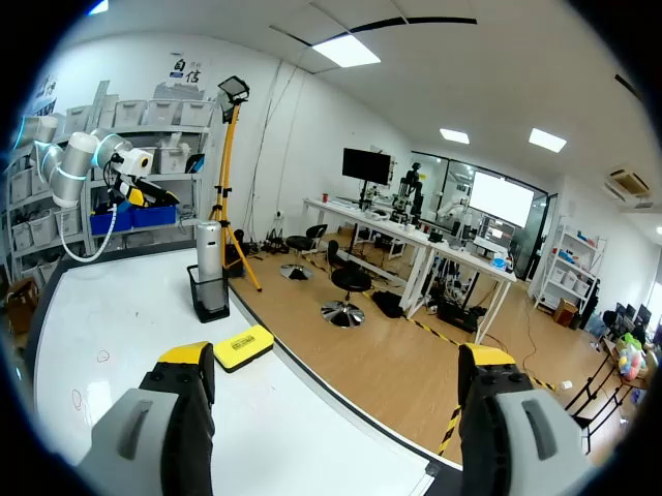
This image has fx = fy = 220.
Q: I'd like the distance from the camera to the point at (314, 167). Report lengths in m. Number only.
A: 3.199
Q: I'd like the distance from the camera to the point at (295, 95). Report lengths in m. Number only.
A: 2.395
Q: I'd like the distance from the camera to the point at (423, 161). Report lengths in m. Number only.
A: 5.293
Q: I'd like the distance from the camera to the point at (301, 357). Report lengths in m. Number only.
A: 1.283
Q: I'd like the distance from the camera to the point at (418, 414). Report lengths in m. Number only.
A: 0.948
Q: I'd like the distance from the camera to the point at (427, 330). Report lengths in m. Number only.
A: 1.773
